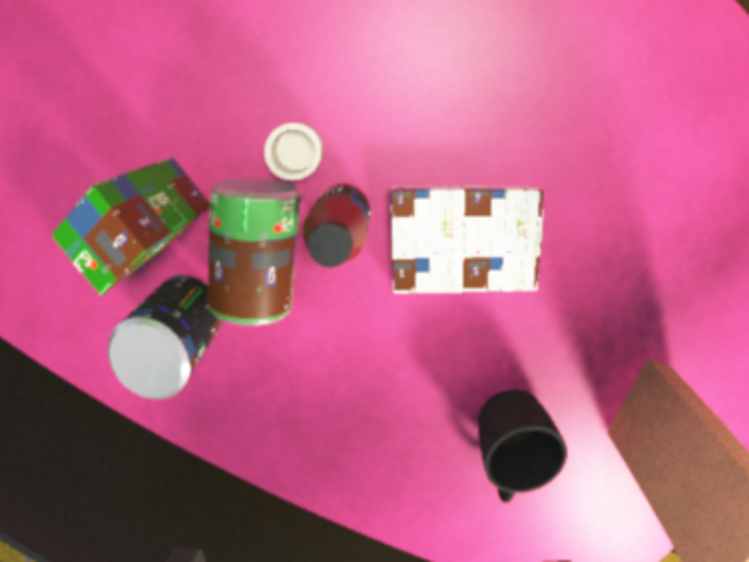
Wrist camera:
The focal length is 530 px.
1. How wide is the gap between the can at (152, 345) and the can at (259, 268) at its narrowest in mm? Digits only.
7
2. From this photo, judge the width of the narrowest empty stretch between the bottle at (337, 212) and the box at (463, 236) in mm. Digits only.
18
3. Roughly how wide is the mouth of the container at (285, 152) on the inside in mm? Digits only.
37
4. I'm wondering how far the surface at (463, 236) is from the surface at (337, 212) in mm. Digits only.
127
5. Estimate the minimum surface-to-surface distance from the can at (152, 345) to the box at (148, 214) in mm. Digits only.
33
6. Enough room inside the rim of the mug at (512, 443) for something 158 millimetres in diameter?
No.
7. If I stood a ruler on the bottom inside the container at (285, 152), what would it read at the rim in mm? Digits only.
23
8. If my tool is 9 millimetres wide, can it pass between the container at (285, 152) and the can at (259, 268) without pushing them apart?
No.
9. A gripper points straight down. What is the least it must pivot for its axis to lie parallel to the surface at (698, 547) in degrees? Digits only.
0
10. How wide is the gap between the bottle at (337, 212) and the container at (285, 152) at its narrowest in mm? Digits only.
20
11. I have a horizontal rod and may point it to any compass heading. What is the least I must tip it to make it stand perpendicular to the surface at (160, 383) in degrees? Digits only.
89
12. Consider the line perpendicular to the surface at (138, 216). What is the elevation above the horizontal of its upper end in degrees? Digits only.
0
